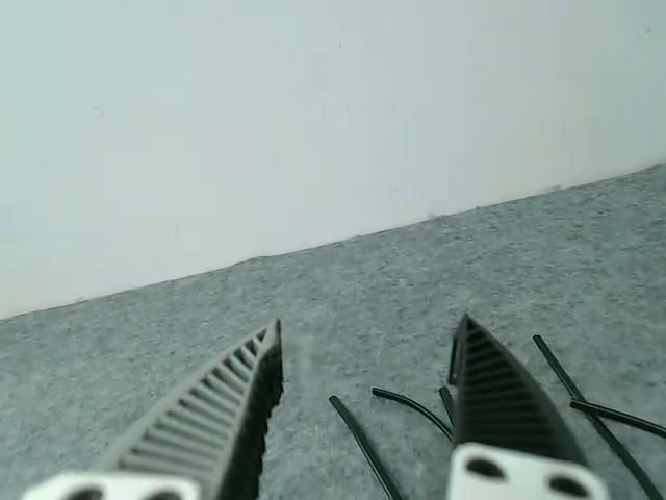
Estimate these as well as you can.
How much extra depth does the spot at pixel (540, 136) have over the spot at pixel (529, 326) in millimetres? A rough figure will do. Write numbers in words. One hundred five millimetres
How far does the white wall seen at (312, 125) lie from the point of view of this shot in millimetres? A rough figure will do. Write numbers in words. Four hundred six millimetres
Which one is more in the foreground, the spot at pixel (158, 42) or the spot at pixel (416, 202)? The spot at pixel (158, 42)
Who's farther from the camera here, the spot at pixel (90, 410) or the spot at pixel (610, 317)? The spot at pixel (90, 410)
